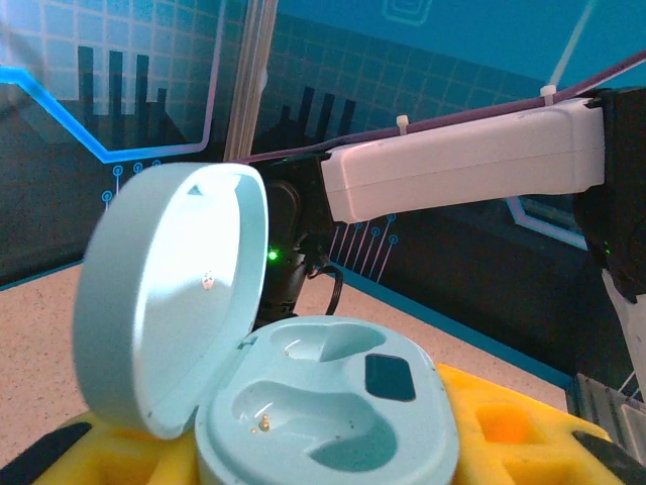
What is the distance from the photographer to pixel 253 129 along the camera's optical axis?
2.604 ft

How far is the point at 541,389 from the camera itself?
58.9cm

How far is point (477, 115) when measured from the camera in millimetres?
264

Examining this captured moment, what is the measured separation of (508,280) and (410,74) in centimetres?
37.8

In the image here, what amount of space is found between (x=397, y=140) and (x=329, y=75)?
0.48 m

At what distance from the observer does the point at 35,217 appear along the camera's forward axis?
0.52 metres

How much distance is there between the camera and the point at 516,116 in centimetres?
24.5

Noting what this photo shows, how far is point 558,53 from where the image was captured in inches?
21.34

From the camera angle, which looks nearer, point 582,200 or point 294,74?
point 582,200

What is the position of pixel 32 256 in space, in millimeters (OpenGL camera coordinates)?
(-401, -20, -537)

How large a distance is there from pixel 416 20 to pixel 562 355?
1.949ft

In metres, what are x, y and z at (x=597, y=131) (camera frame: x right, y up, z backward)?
(0.161, 0.064, -0.228)

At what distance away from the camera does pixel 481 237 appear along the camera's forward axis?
25.90 inches

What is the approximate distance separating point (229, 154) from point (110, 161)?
26.0cm

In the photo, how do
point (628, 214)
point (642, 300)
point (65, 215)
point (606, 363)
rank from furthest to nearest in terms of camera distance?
point (606, 363) → point (65, 215) → point (642, 300) → point (628, 214)

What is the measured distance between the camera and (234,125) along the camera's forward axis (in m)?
0.78

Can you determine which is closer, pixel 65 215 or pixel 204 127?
pixel 65 215
